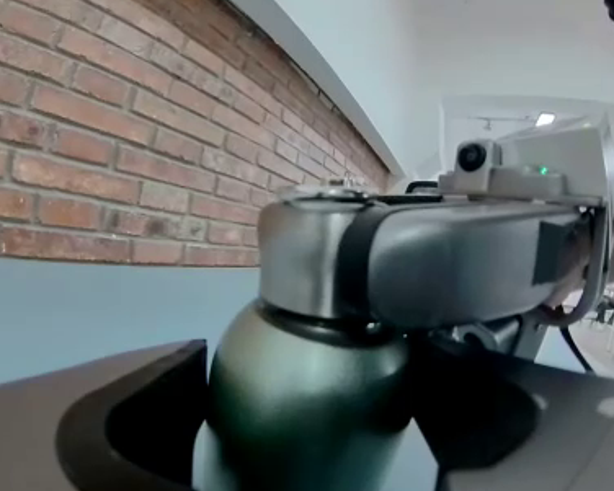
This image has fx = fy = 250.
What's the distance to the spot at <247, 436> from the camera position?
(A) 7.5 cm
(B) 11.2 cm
A
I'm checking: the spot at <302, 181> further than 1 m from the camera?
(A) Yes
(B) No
B
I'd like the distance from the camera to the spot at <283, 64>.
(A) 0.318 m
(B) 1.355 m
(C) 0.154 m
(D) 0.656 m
D
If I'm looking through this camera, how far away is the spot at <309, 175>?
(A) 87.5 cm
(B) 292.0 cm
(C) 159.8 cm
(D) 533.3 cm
A
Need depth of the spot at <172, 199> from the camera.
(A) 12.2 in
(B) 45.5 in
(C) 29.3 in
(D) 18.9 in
D
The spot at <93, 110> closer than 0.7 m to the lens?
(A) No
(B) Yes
B
